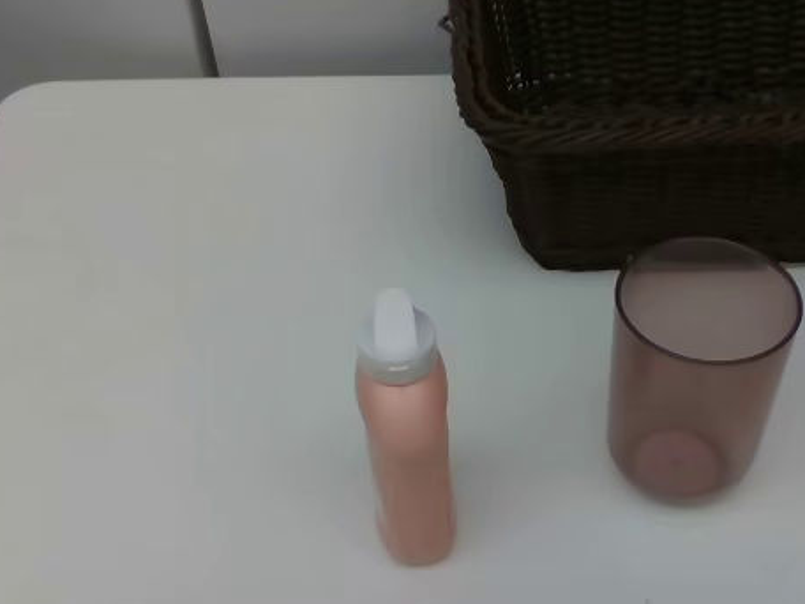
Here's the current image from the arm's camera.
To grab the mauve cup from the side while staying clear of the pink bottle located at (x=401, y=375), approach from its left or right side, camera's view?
Right
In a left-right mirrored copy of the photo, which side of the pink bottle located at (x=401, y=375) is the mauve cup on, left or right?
Left
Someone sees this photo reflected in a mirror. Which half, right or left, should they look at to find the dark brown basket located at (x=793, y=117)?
Left
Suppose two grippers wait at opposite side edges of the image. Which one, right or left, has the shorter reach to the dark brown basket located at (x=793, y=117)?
Right
